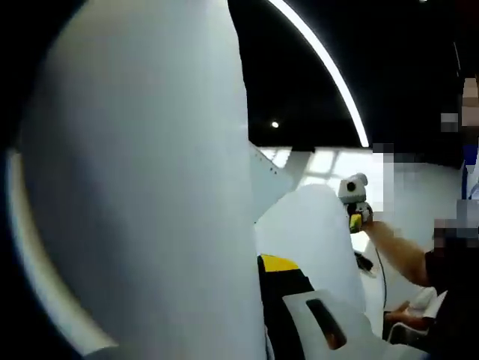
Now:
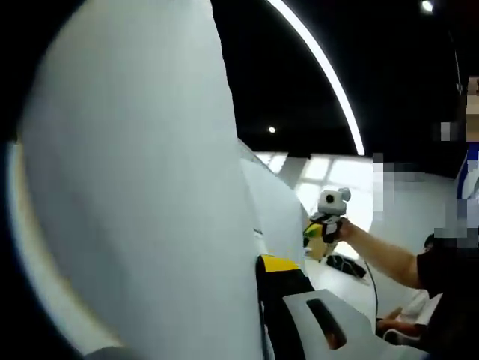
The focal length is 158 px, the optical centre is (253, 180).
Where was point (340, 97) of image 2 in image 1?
[343, 91]
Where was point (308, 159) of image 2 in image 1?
[312, 152]
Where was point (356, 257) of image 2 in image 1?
[364, 250]
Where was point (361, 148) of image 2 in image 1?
[365, 139]
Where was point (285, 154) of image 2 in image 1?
[289, 149]
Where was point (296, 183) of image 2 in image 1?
[301, 177]
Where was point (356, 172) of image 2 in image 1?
[361, 164]
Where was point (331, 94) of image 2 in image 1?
[334, 88]
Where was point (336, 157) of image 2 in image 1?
[340, 149]
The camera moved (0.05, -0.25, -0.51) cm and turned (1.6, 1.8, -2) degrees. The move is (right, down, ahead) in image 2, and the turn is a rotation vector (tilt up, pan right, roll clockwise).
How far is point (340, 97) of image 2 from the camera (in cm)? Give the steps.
Match in image 1: (343, 91)
Lens distortion: too large to triangulate
Estimated depth ≈ 157.2 cm
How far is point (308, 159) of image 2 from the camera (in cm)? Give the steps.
Match in image 1: (312, 152)
Lens distortion: small
With the camera's turn undone = (312, 152) rotated by (-1.6, -1.8, 2) degrees = (307, 159)
Parallax in x = 307 − 308 = -1 px, too small to triangulate
Estimated depth ≈ 343.5 cm
